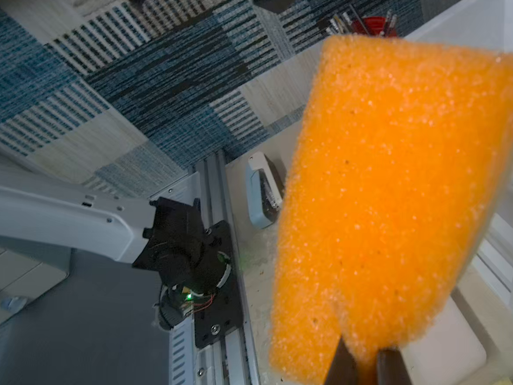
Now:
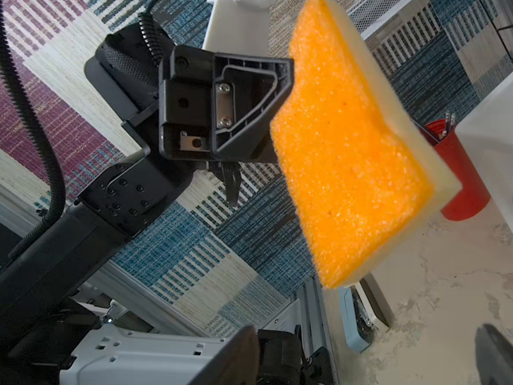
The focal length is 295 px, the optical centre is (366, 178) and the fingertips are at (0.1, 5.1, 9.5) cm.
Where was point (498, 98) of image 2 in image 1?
[446, 22]
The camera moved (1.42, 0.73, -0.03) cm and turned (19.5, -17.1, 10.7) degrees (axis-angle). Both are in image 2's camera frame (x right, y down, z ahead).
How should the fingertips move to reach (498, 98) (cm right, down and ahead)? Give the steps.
Same point in image 1: (446, 22)
Lens distortion: small, but non-square pixels can throw off triangulation
Estimated depth ≈ 23.5 cm
Right of the camera ≈ 10.5 cm
Down from the camera ≈ -5.9 cm
Offset = (right, down, depth) − fingertips = (10.5, -5.9, 23.5) − (0.1, 5.1, 9.5) = (10.4, -11.0, 14.0) cm
If I closed now, would that point be between the fingertips? no
